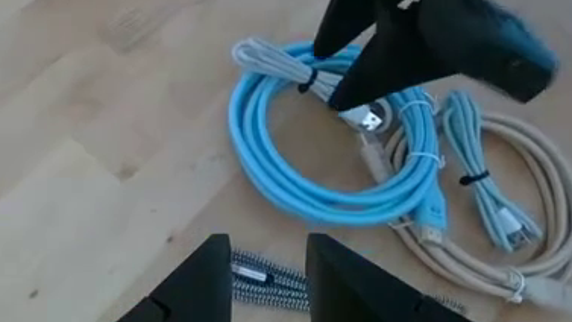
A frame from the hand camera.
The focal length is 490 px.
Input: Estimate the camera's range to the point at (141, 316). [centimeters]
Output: 6.6 centimeters, roughly.
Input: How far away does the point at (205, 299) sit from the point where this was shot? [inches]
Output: The depth is 2.9 inches.
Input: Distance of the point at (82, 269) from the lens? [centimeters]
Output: Around 27.7 centimeters.
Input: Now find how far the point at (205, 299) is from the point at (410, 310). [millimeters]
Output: Around 30 millimeters.
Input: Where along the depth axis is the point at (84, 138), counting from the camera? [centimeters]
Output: It's roughly 30.2 centimeters from the lens.
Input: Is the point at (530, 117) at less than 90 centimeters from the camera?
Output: yes
